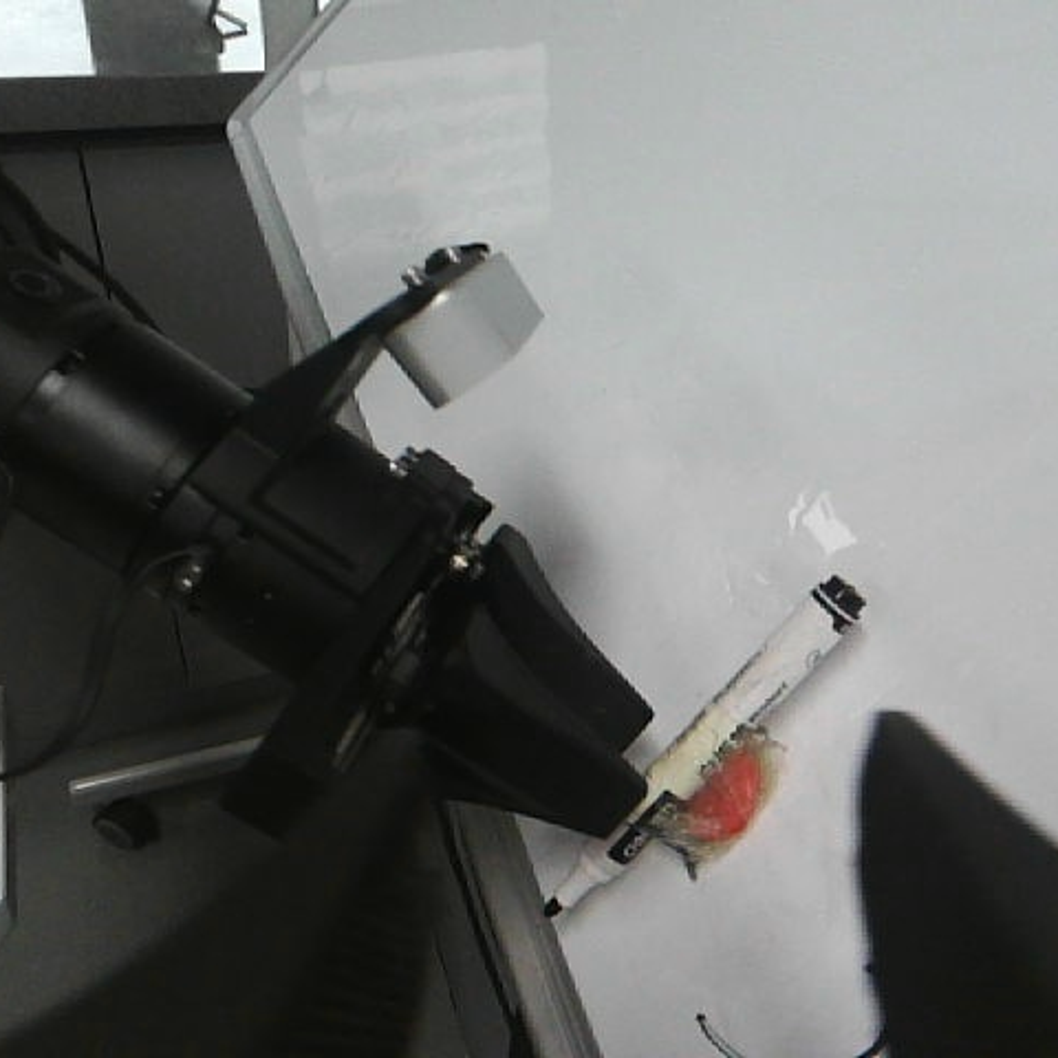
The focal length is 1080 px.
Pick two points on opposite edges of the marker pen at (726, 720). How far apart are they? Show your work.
Actual size: about 14.3 cm
Edges: (546, 914), (852, 587)
Size in pixels = sqrt((852 - 546)^2 + (914 - 587)^2) = 448 px
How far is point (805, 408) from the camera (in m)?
0.37
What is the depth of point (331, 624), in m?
0.26
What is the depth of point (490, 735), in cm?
26.7
